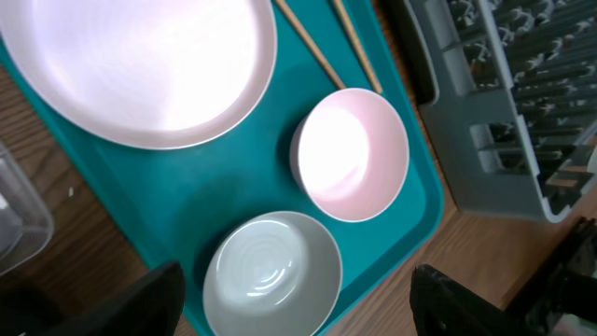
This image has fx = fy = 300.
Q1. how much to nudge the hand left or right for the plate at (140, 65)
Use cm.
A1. Left by 12.4 cm.

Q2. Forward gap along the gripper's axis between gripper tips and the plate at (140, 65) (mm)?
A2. 177 mm.

